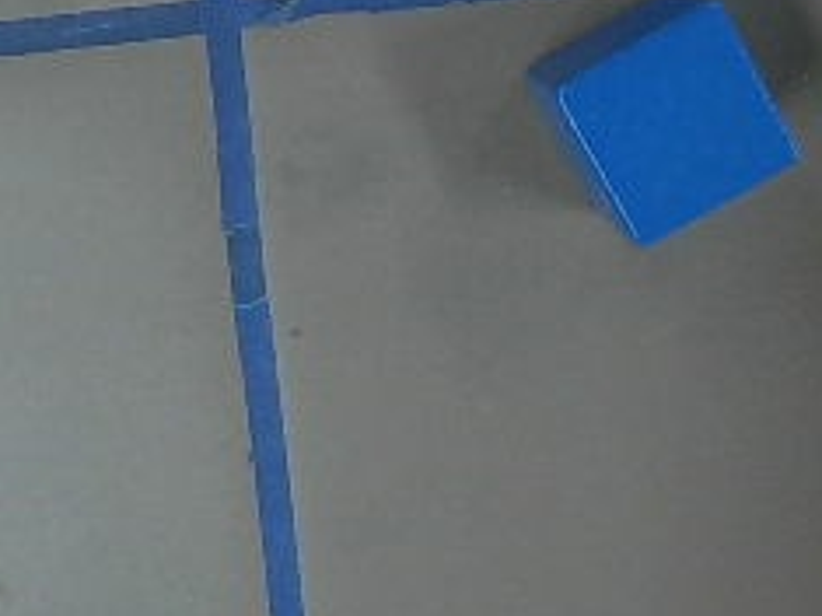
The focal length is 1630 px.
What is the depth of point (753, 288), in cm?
47.7
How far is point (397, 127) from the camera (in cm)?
46.5
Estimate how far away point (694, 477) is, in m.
0.48
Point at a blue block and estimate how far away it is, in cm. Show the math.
Pixel: (662, 110)
Endpoints: (579, 162), (753, 65)
Apparent size = √((753 - 579)² + (162 - 65)²) = 199 px
True size ≈ 5.1 cm
Depth = focal length · true size / apparent size = 1630 · 5.1 / 199 = 41.8 cm
